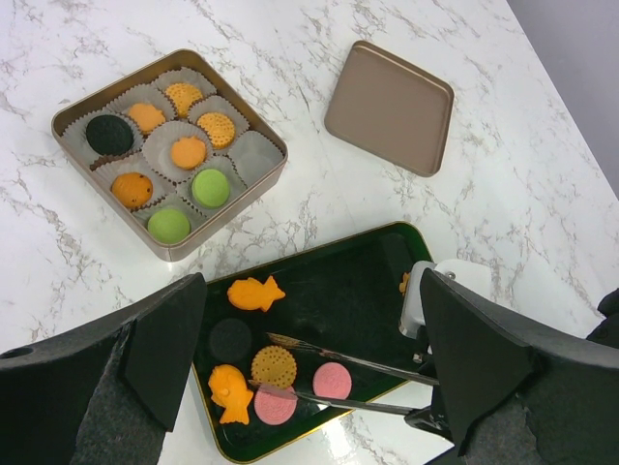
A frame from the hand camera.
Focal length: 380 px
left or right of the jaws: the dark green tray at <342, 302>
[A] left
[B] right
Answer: B
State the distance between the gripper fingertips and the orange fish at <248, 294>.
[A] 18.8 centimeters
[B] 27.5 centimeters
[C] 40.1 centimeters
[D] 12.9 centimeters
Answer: B
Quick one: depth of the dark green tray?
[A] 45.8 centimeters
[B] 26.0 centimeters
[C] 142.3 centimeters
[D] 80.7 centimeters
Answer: A
